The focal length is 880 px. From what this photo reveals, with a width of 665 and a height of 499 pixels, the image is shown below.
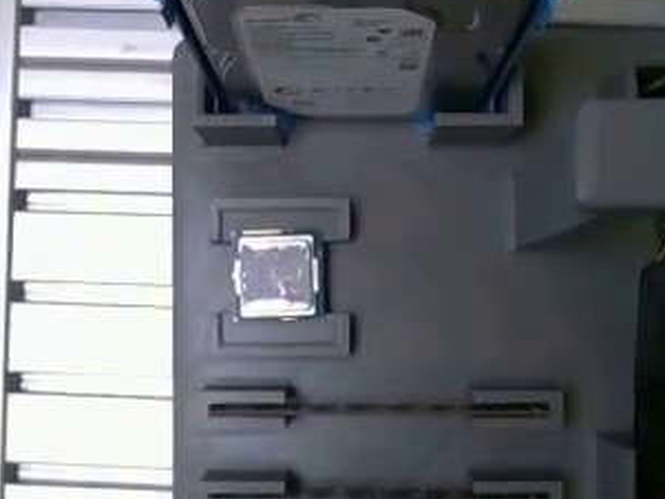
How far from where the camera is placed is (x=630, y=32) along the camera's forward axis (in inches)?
14.86

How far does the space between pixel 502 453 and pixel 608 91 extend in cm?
15.2

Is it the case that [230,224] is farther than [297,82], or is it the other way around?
[230,224]

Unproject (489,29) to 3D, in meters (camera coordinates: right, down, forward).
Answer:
(0.047, -0.066, 0.269)

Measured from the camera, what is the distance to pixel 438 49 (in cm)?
28.5

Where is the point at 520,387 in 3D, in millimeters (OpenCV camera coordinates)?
(78, 57, 359)

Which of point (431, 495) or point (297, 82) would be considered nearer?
point (297, 82)

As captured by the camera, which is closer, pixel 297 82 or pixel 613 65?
pixel 297 82

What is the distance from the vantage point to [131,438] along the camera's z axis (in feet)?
1.211

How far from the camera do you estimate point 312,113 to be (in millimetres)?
358

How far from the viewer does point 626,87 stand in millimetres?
333

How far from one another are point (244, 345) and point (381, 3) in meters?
0.160

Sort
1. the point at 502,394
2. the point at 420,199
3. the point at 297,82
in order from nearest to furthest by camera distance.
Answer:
the point at 297,82
the point at 502,394
the point at 420,199

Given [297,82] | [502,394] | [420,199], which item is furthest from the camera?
[420,199]

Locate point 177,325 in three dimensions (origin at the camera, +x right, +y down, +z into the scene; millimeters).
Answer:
(-65, 32, 365)

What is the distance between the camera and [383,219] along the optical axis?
366 mm

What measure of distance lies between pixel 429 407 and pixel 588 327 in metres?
0.074

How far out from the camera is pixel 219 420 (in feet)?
1.177

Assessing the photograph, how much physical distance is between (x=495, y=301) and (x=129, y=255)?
0.513 feet

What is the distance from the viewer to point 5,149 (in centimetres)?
37.9

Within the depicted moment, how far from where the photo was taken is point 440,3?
0.249 m

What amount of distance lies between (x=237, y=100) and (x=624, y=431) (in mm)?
205

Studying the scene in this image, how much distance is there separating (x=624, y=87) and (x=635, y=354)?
108 millimetres
